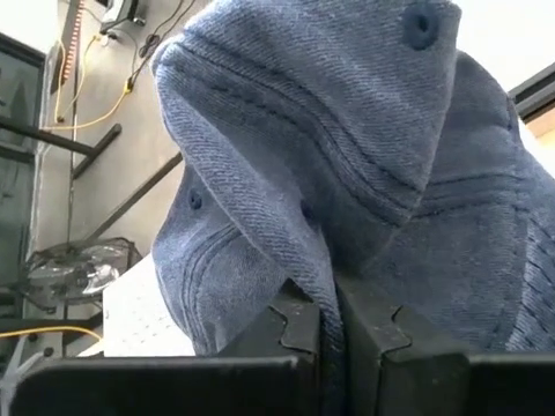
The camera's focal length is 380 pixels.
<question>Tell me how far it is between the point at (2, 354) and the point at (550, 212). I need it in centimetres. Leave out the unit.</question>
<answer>357.3</answer>
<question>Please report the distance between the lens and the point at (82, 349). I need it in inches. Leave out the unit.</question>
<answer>95.1</answer>
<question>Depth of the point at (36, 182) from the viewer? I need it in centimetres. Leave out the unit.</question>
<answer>392.5</answer>
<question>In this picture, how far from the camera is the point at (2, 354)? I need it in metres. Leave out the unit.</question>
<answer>2.797</answer>
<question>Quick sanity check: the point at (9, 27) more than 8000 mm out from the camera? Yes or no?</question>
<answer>No.</answer>
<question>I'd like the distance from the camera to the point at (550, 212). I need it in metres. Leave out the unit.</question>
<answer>0.108</answer>
